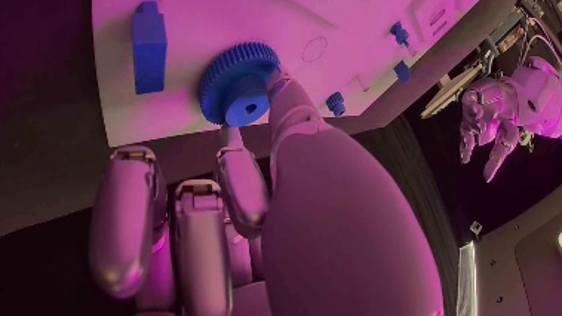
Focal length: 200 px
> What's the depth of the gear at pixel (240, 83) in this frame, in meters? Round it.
Close to 0.12 m.
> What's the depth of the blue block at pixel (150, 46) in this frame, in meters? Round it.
Close to 0.06 m.
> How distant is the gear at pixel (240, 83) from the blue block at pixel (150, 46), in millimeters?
64 mm
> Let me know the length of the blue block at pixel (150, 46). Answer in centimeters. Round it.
It measures roughly 3 cm.
